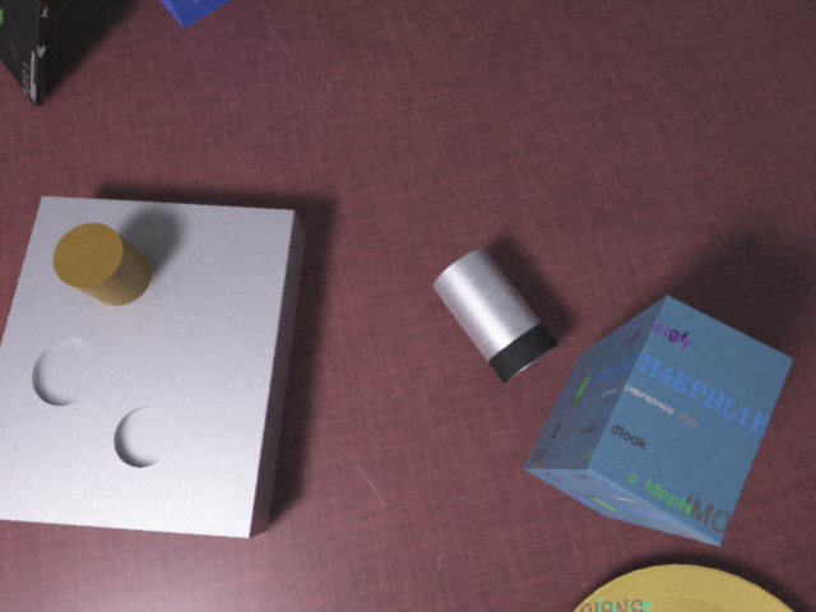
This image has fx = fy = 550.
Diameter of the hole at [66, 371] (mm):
32
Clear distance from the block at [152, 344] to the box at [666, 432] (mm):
123
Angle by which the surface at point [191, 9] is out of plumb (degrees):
0
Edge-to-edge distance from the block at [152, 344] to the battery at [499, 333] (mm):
73
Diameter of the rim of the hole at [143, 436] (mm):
27
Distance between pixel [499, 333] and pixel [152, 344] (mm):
165
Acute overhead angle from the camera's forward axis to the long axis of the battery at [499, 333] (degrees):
32
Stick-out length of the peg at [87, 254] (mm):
28
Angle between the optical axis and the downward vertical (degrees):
16
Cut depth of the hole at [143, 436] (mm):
5
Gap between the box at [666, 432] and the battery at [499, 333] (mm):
14
